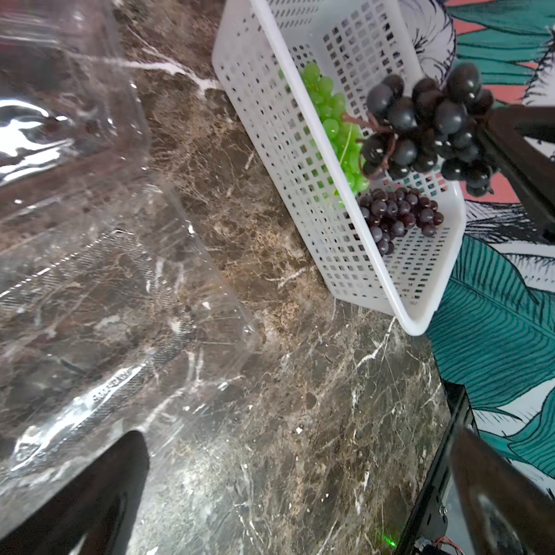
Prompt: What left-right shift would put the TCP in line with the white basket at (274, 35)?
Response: Roughly 15 mm left.

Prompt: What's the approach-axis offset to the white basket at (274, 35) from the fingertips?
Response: The white basket at (274, 35): 197 mm.

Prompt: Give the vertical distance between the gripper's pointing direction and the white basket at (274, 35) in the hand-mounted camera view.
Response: It's 125 mm up.

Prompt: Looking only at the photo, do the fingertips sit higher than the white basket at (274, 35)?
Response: No.

